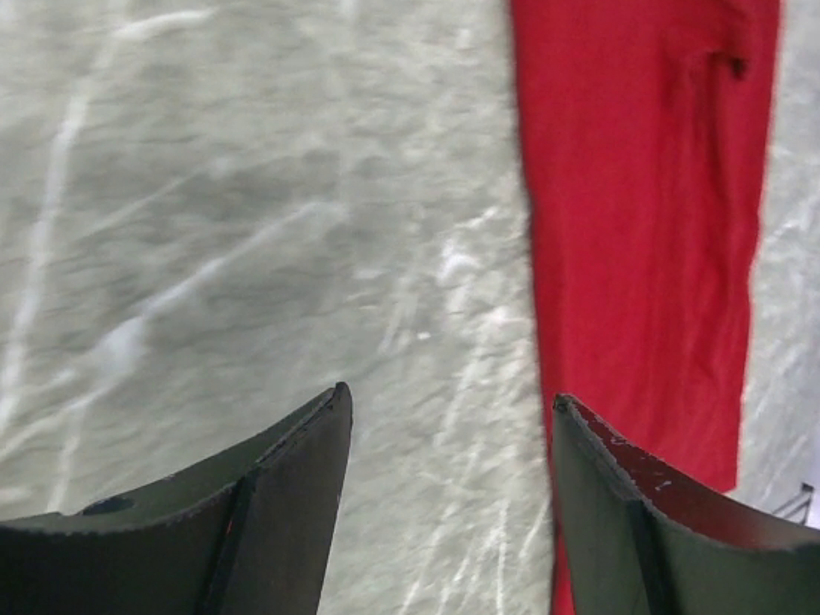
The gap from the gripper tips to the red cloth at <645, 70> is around 9.5 inches.
